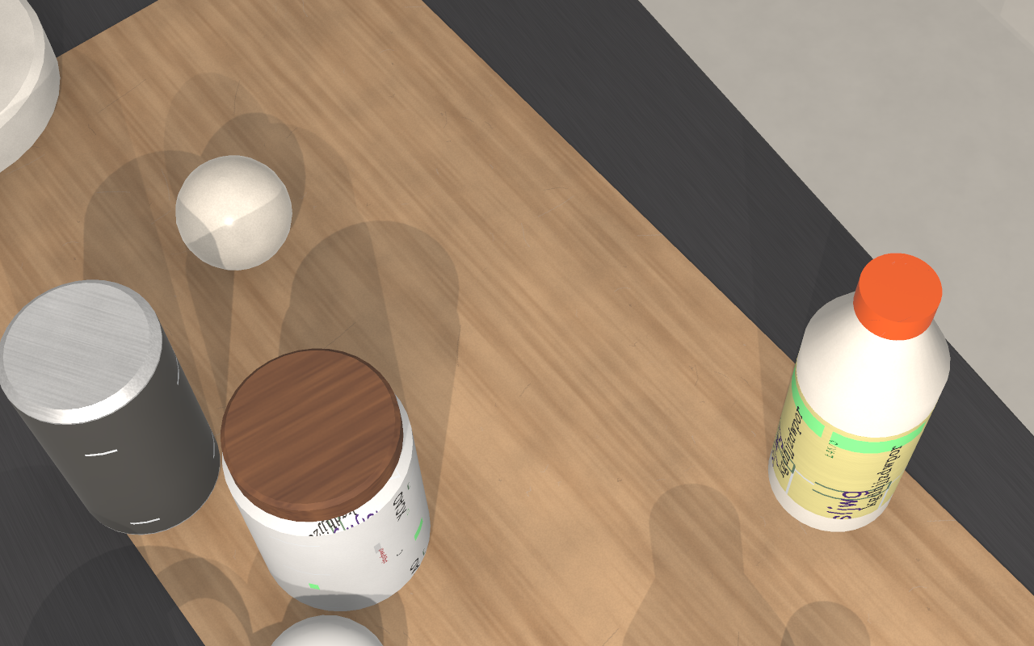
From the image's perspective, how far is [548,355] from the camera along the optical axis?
713 mm

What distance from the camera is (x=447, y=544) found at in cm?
66.5

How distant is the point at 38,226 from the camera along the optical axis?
0.760 metres

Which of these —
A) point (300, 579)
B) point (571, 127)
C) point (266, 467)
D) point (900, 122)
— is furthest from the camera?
point (900, 122)

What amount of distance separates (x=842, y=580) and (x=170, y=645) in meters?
0.299

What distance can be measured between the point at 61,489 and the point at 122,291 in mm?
140

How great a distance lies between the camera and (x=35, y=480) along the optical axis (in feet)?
2.261

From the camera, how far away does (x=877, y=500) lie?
2.095ft

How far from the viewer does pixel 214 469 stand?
0.673 meters

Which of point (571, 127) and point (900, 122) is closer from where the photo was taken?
point (571, 127)

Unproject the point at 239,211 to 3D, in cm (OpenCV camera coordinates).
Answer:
(-13.2, -5.3, 69.9)

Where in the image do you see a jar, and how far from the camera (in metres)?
(327, 478), 0.559 metres

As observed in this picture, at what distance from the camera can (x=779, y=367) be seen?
70.5cm

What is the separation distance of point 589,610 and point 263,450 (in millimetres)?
172

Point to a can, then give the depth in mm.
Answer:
(111, 404), 570 mm

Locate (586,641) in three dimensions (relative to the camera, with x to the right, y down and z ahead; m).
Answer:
(0.030, 0.139, 0.640)

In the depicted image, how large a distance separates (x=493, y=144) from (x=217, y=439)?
21.5cm

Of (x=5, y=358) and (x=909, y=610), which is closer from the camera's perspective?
(x=5, y=358)

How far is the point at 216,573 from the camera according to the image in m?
0.661
